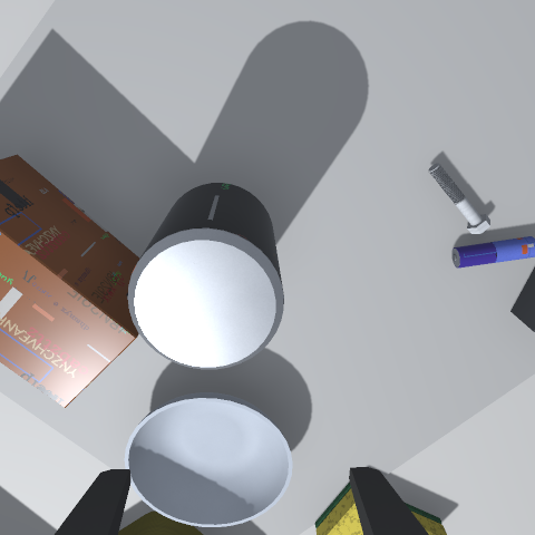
1. Is the battery to your left, gripper-wise?
A) No
B) Yes
A
2. How much must you move, and which ways, to put your fingers on the can?
13 mm left, then 5 mm up, then 110 mm forward.
3. What is the remaining forward travel for the fingers to reach the bolt at (460, 201)?
A) 102 mm
B) 412 mm
C) 205 mm
D) 827 mm
C
4. How far does the box at (18, 274) sit to either side of the jaws?
A) 114 mm right
B) 114 mm left
B
5. camera image wise should i go up or down to be aiming at the bolt at (460, 201)
A) up
B) down
A
6. Tell me if the bowl at (208, 460) is further right than the fingers.
A) No
B) Yes
A
7. Point (265, 505) within 200 mm of the fingers' ends?
A) No
B) Yes
A
